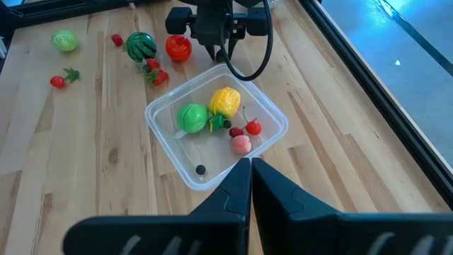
(1) How wide does the green round fruit at <140, 43> measure in inches?
Solution: 2.3in
(2) How about the yellow fruit at <225, 100>, does it exceed 4.6in across?
Solution: No
